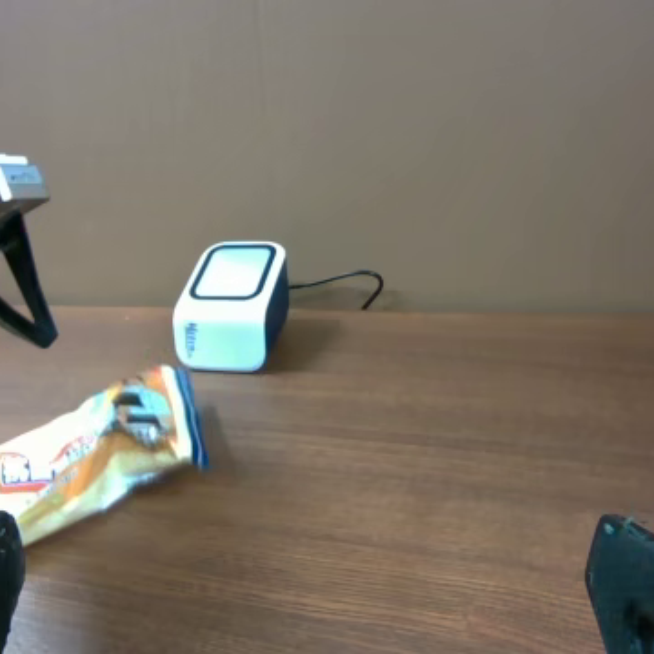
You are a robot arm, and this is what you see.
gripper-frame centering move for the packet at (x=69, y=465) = Left: 14.6 cm, down: 15.8 cm
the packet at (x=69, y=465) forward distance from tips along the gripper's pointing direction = 22.0 cm
